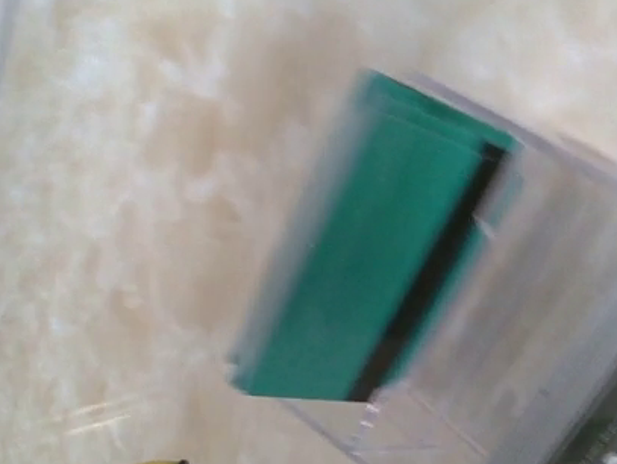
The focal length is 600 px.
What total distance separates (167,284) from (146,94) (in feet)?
0.325

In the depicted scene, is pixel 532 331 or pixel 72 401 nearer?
pixel 532 331

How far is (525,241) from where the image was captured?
0.631 ft

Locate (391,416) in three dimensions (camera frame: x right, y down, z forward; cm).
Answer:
(3.2, 7.2, 22.6)

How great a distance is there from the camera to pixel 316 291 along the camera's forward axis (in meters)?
0.154

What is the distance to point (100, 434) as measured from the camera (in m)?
0.354

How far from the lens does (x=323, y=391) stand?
0.577 ft

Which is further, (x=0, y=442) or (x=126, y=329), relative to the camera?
(x=0, y=442)

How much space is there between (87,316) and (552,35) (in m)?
0.294

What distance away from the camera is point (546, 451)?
5.23 inches

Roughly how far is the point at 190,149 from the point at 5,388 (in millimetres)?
252

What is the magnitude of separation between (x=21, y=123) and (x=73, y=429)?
0.198 m

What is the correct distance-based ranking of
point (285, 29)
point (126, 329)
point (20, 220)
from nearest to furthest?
point (285, 29) → point (126, 329) → point (20, 220)

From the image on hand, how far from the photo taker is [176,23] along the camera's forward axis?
0.307m

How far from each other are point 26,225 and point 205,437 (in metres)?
0.201

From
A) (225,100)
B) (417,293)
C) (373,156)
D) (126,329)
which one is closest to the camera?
(373,156)

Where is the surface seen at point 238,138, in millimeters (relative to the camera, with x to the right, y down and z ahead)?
(-31, -42, 280)

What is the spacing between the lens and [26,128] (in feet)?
1.320

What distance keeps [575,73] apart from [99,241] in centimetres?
27.0

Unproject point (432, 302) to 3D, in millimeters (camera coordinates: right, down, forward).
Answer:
(37, 21, 173)

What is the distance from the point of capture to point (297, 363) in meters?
0.165

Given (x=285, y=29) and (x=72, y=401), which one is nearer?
(x=285, y=29)

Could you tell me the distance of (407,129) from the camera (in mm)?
140
